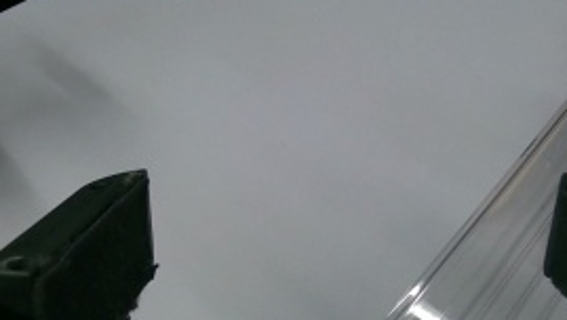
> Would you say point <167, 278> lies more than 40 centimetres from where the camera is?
nope
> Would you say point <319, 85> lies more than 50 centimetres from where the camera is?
nope
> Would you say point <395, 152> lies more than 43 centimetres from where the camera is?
nope
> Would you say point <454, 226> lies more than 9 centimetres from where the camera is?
yep
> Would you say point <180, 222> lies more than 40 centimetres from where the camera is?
nope
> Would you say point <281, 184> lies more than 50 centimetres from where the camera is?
nope
